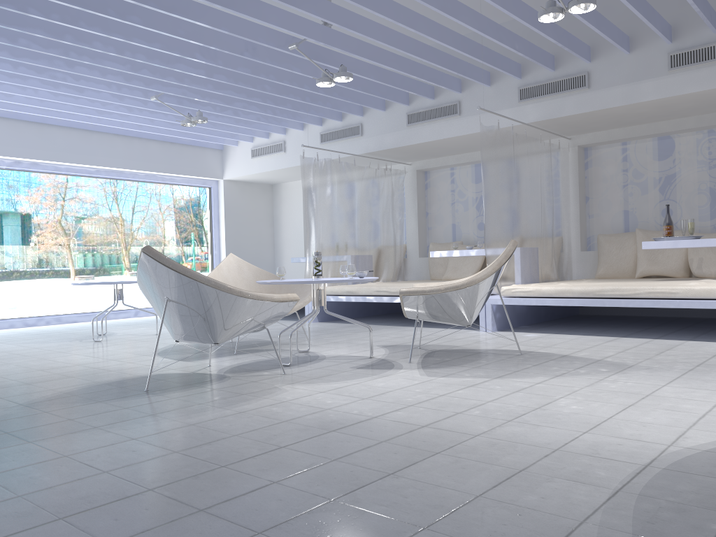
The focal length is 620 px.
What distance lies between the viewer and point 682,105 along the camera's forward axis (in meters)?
5.72

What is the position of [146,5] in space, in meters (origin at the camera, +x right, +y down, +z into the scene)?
(-1.46, -1.81, 4.27)

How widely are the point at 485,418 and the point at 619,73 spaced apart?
4.40 metres

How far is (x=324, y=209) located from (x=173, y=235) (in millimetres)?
4674

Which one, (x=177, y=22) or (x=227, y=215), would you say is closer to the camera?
(x=177, y=22)

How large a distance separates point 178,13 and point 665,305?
13.4ft

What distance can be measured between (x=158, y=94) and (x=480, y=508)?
20.4ft

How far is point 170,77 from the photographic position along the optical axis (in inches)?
236

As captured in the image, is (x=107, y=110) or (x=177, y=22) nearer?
(x=177, y=22)

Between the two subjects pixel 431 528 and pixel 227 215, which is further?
pixel 227 215

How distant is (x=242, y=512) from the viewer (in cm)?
157

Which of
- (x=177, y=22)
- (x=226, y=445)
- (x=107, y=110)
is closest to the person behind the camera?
(x=226, y=445)

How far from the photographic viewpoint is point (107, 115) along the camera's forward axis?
734cm

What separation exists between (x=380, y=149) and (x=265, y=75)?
1.94m

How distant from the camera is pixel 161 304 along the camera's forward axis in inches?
135

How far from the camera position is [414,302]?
3.81 metres

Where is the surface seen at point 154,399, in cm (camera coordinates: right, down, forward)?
(-99, 63, 300)

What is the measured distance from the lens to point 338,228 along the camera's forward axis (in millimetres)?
7298

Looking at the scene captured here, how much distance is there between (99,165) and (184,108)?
1562mm

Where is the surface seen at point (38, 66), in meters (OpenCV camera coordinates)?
(-2.96, -1.88, 5.75)

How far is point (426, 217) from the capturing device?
27.9 ft

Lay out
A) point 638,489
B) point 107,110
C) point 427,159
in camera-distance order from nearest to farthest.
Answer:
point 638,489, point 107,110, point 427,159

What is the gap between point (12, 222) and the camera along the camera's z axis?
349 inches
